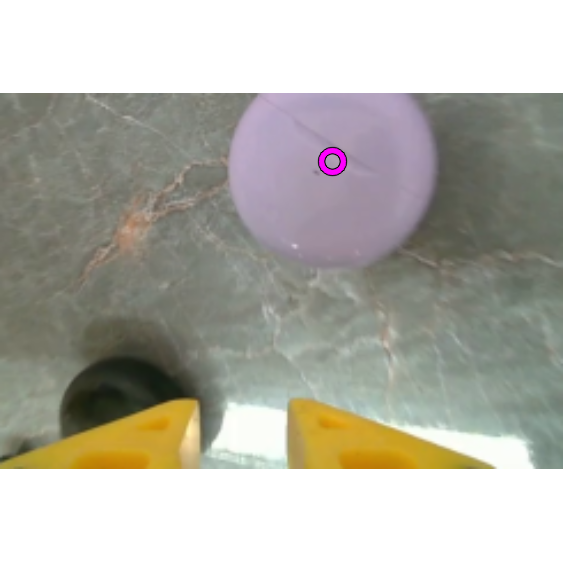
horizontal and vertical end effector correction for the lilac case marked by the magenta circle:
right by 2.0 cm, then up by 4.4 cm
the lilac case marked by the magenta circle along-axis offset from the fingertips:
3.2 cm
